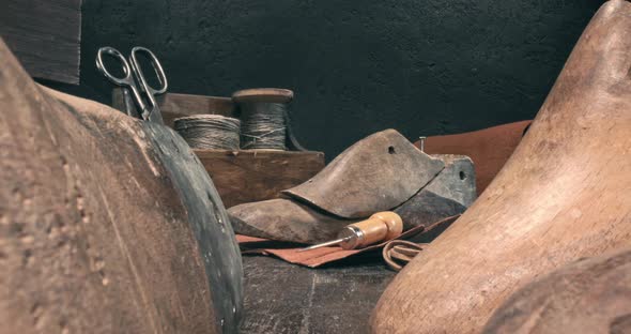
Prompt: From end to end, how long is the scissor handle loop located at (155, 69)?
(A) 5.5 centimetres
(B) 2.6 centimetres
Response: (A)

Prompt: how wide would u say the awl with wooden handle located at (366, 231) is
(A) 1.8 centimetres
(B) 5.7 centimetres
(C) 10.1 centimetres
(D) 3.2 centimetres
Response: (D)

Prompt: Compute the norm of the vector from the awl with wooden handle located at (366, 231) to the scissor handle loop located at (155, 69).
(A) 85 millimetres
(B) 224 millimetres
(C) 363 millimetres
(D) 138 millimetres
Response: (C)

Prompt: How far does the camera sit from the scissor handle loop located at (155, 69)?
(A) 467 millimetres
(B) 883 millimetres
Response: (B)

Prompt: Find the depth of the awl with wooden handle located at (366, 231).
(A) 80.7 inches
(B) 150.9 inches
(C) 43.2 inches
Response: (C)

